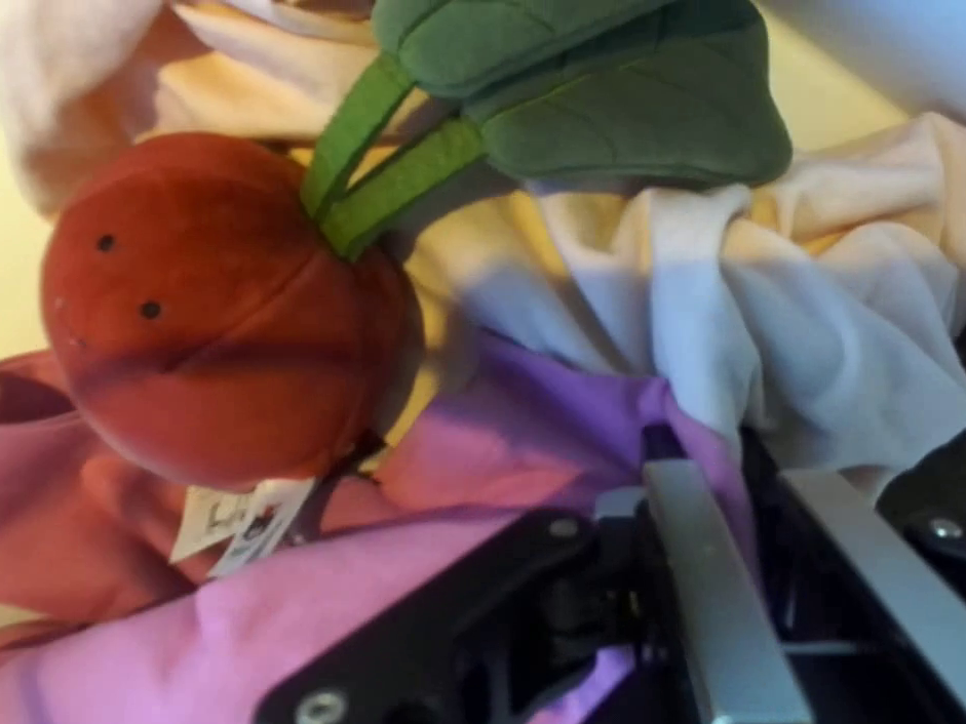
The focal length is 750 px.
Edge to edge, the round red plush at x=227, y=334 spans three inches.
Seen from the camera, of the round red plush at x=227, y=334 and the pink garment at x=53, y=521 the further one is the pink garment.
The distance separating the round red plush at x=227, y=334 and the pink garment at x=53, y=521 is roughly three inches.
